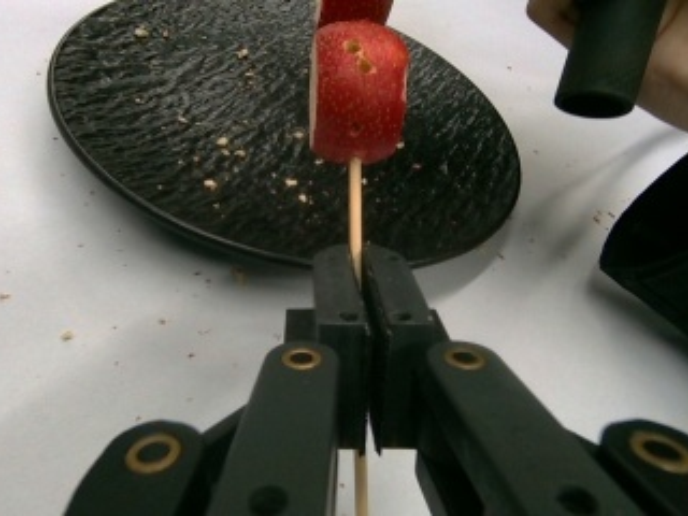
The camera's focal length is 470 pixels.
### I'd like the distance from the camera to point (63, 289). (Unit: mm)
139 mm.

### I'd like the distance from the camera to point (456, 112). (Unit: mm)
249 mm.

### I'd like the distance from the camera to point (637, 345). (Unit: mm)
198 mm.

### I'd like the distance from the camera to point (489, 203). (Unit: mm)
198 mm.

### I'd like the distance from the camera to point (259, 319). (Unit: mm)
153 mm.

### I'd like the distance from the camera to point (302, 115). (Unit: mm)
223 mm.

### At what distance from the camera does point (555, 211) appear, in mm?
246 mm.

